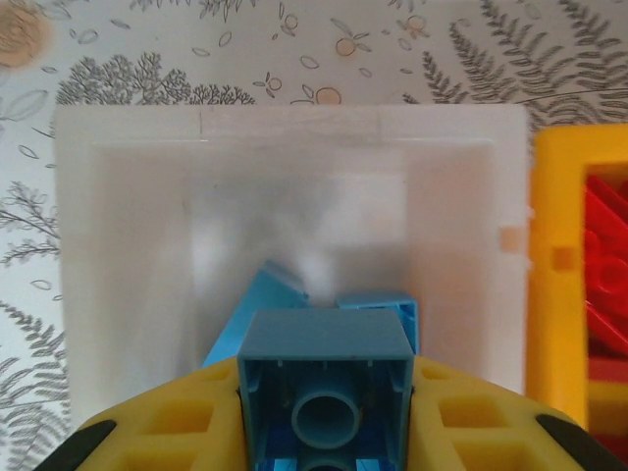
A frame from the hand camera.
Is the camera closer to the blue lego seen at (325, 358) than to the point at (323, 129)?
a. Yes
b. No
a
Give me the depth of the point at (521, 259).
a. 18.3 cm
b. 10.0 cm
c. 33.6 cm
b
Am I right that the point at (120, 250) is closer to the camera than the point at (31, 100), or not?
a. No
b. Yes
b
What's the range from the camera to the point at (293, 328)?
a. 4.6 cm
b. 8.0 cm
b
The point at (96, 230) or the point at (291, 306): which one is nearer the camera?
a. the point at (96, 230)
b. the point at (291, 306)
a
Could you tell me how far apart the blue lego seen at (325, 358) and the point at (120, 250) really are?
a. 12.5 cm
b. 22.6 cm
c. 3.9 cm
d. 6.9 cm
d
